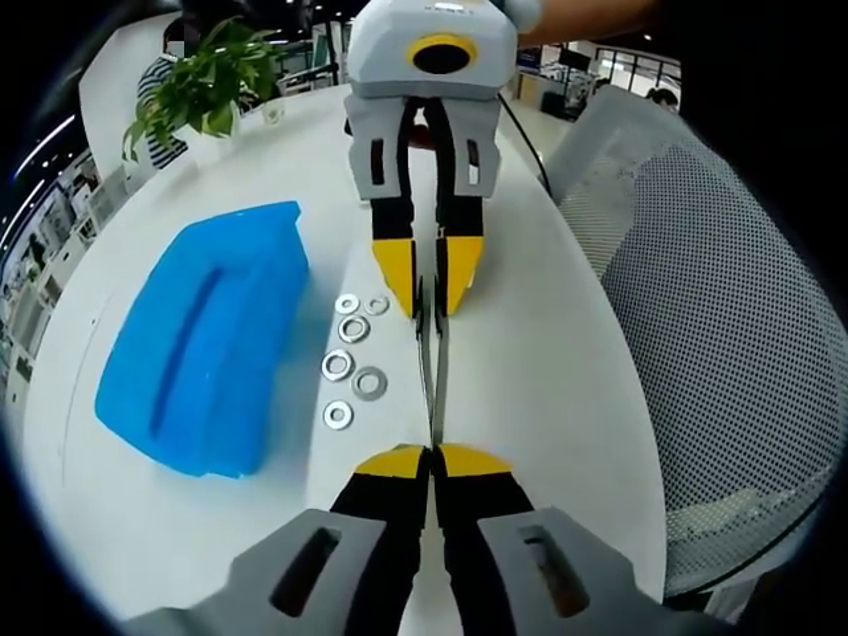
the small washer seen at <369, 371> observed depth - 146 millimetres
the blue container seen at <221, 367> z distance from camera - 92 millimetres
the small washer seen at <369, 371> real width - 19 millimetres
